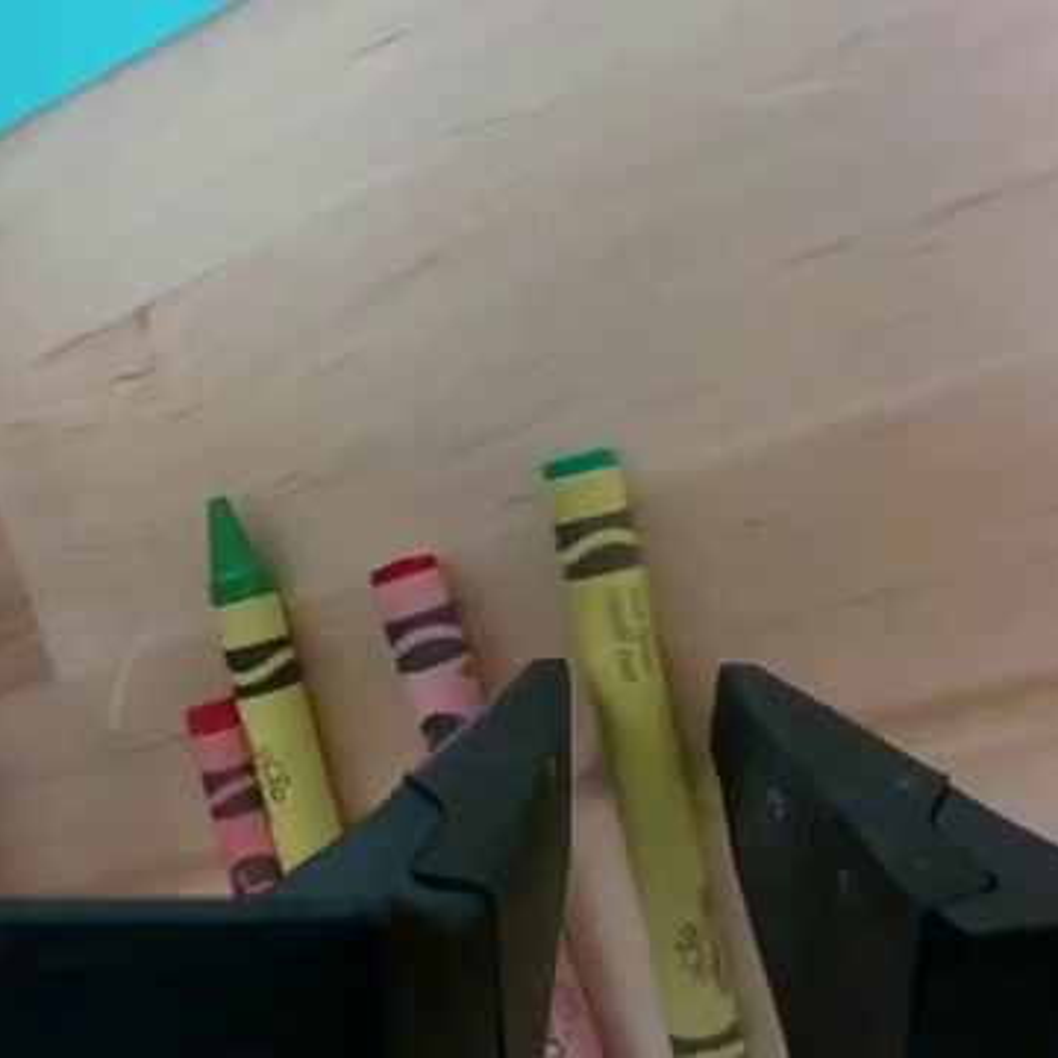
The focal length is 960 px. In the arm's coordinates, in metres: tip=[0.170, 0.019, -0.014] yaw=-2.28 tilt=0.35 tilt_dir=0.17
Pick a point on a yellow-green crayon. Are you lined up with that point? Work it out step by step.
Yellow-green crayon: at (598, 542)
Spot straight below the gripper: (651, 703)
Gap right in the picture: about -0.006 m
Gap up in the picture: about 0.019 m
Picture right, in the arm's axes = (cos(yaw), sin(yaw)) = (cos(-2.28), sin(-2.28)) = (-0.651, -0.759)
Picture up, in the arm's axes = (-sin(yaw), cos(yaw)) = (0.759, -0.651)
Move = gap right * picture right + gap up * picture up = -0.006 * (-0.651, -0.759) + 0.019 * (0.759, -0.651) = (0.018, -0.008) m
Goal = tip + move = (0.170, 0.019) + (0.018, -0.008) = (0.188, 0.011) m
Length of the move = sqrt(0.018^2 + (-0.008)^2) = 0.01970 m
Lined up (within 0.02 m)? 0.01970 < 0.02, so yes
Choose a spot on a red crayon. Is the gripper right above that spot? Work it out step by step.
Red crayon: at (218, 745)
Spot straight below the gripper: (651, 703)
Gap right in the picture: about -0.057 m
Gap up in the picture: about -0.009 m
Picture right, in the arm's axes = (cos(yaw), sin(yaw)) = (cos(-2.28), sin(-2.28)) = (-0.651, -0.759)
Picture up, in the arm's axes = (-sin(yaw), cos(yaw)) = (0.759, -0.651)
Move = gap right * picture right + gap up * picture up = -0.057 * (-0.651, -0.759) + (-0.009) * (0.759, -0.651) = (0.030, 0.049) m
Goal = tip + move = (0.170, 0.019) + (0.030, 0.049) = (0.200, 0.068) m
Length of the move = sqrt(0.030^2 + 0.049^2) = 0.057 m
Lined up (within 0.02 m)? 0.057 >= 0.02, so no
